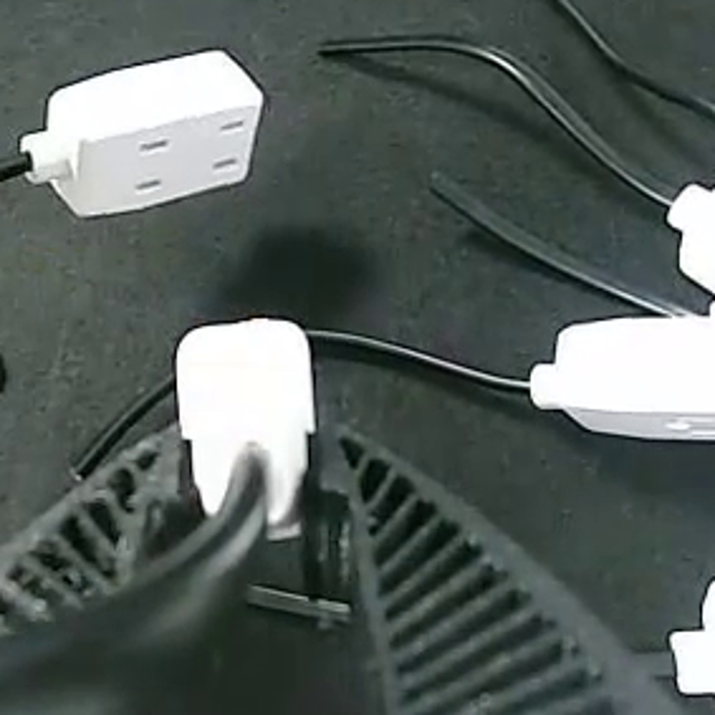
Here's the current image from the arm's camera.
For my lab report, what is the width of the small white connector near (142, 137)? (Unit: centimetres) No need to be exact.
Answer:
That'd be about 3 cm.
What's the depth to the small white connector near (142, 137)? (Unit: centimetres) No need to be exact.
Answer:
It's roughly 28 cm from the lens.
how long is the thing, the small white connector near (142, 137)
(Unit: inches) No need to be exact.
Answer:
Probably 2 in.
